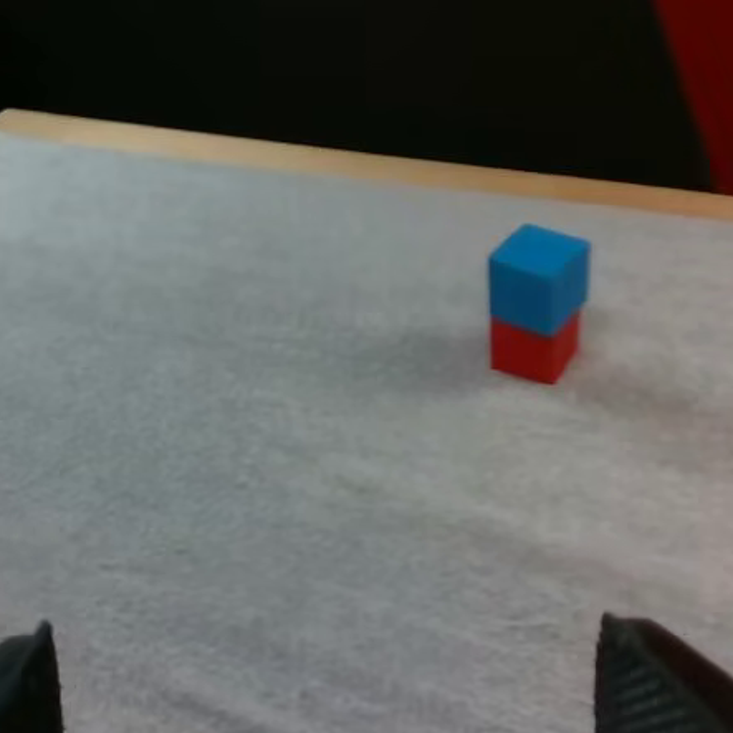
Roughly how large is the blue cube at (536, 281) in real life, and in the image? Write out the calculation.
True size ≈ 5.5 cm
Opposite edges: (524, 328), (551, 230)
Size in the image = √((551 − 524)² + (328 − 230)²) = 102 px
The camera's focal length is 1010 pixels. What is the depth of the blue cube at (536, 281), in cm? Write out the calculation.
Depth = focal length × true size ÷ size in the image = 1010 × 5.5 ÷ 102 = 54.5 cm
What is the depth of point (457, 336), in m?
0.624
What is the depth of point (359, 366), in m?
0.619
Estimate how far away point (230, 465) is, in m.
0.574
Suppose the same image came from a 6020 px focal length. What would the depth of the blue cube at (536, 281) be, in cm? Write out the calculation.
Depth = focal length × true size ÷ size in the image = 6020 × 5.5 ÷ 102 = 324.6 cm
